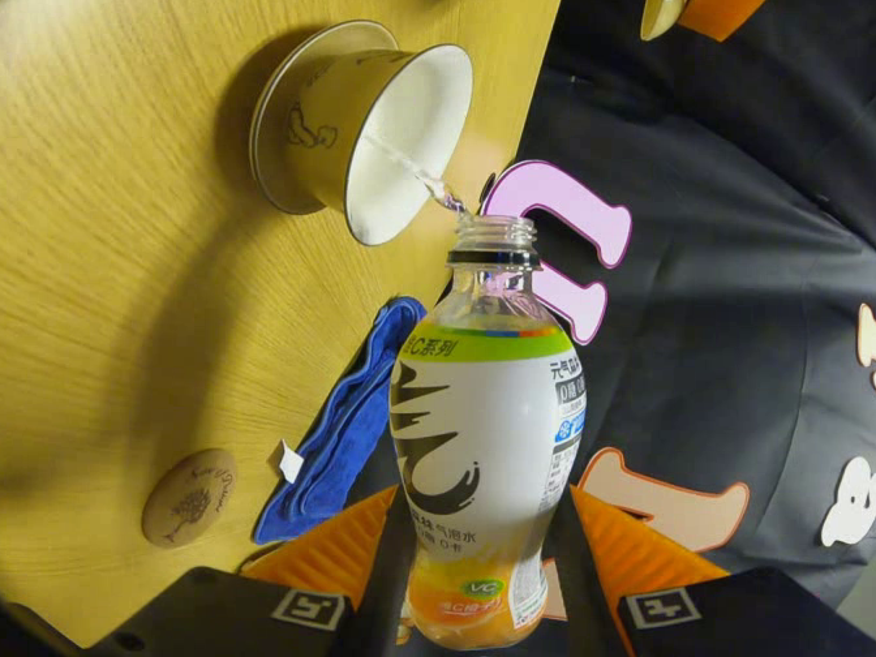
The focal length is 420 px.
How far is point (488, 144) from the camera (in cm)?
51.0
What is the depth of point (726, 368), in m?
0.672
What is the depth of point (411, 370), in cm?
12.1
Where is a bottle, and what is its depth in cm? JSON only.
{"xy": [489, 377], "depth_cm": 11.3}
